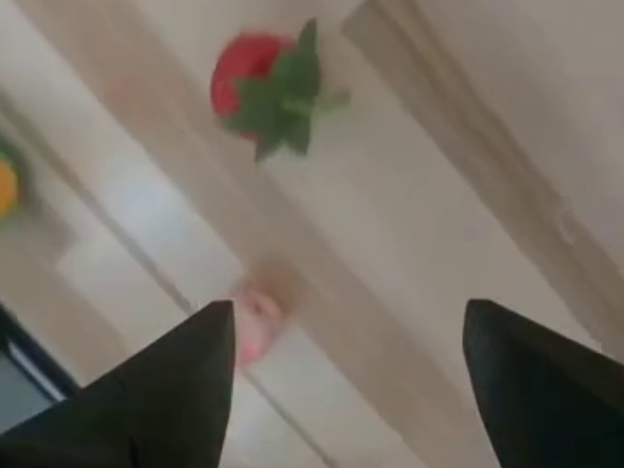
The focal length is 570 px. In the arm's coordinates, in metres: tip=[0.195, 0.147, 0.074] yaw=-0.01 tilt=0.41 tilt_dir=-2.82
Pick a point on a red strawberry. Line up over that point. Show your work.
Red strawberry: at (266, 89)
Spot straight below the gripper: (439, 160)
Gap right in the picture ≈ -0.047 m
Gap up in the picture ≈ 0.025 m
Picture right, in the arm's axes = (cos(yaw), sin(yaw)) = (cos(-0.01), sin(-0.01)) = (1.000, -0.010)
Picture up, in the arm's axes = (-sin(yaw), cos(yaw)) = (0.010, 1.000)
Move = gap right × picture right + gap up × picture up = -0.047 × (1.000, -0.010) + 0.025 × (0.010, 1.000) = (-0.047, 0.025) m
Goal = tip + move = (0.195, 0.147) + (-0.047, 0.025) = (0.148, 0.172) m
Length of the move = √((-0.047)² + 0.025²) = 0.053 m
Lined up before moving (within 0.02 m)? 0.053 ≥ 0.02, so no
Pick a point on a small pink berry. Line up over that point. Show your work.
Small pink berry: at (254, 326)
Spot straight below the gripper: (439, 160)
Gap right in the picture ≈ -0.063 m
Gap up in the picture ≈ -0.079 m
Picture right, in the arm's axes = (cos(yaw), sin(yaw)) = (cos(-0.01), sin(-0.01)) = (1.000, -0.010)
Picture up, in the arm's axes = (-sin(yaw), cos(yaw)) = (0.010, 1.000)
Move = gap right × picture right + gap up × picture up = -0.063 × (1.000, -0.010) + (-0.079) × (0.010, 1.000) = (-0.064, -0.078) m
Goal = tip + move = (0.195, 0.147) + (-0.064, -0.078) = (0.131, 0.069) m
Length of the move = √((-0.064)² + (-0.078)²) = 0.101 m
Lined up before moving (within 0.02 m)? 0.101 ≥ 0.02, so no
